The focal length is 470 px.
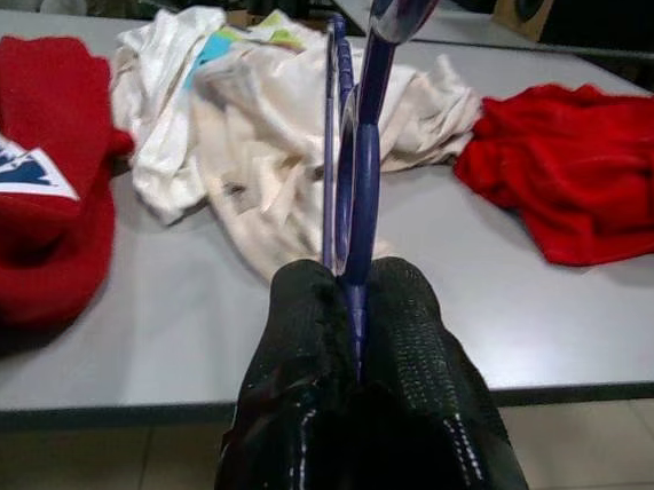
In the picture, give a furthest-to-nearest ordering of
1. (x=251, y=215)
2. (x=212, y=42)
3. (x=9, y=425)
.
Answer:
(x=212, y=42), (x=251, y=215), (x=9, y=425)

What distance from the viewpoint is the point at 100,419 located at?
20.0 centimetres

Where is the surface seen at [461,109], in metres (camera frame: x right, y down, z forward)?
(0.118, -0.120, 0.423)

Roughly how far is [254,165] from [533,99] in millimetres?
321

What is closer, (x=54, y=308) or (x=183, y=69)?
(x=54, y=308)

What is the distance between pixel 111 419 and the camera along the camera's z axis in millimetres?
201

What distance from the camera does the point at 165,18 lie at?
46.1 cm

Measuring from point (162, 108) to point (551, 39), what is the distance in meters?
0.83

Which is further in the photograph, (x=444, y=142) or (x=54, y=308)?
(x=444, y=142)

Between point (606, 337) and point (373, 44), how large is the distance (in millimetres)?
273

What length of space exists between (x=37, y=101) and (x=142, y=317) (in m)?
0.18

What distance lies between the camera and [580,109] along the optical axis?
414mm

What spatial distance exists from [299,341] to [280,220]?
22.4cm

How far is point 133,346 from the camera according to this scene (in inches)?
8.93

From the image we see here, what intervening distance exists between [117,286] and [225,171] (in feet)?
0.38

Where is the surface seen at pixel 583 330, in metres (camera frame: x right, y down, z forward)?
(0.150, 0.050, 0.280)

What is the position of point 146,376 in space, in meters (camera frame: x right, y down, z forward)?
(-0.084, 0.060, 0.214)

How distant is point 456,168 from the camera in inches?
16.68

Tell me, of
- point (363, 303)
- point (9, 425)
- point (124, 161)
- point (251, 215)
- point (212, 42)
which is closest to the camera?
point (363, 303)

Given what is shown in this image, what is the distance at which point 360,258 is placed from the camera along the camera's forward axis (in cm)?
8.2

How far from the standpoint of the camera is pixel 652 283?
0.33m

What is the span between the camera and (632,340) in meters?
0.28

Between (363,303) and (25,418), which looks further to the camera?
(25,418)
